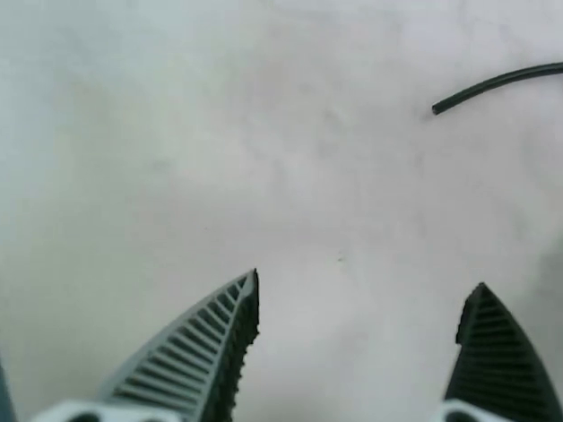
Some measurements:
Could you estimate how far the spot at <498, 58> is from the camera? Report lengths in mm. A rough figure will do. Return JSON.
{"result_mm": 150}
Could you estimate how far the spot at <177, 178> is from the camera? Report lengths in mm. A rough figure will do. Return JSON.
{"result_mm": 178}
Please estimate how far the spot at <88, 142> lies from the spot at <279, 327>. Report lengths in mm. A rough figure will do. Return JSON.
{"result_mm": 120}
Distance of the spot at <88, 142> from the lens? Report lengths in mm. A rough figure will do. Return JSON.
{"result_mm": 186}
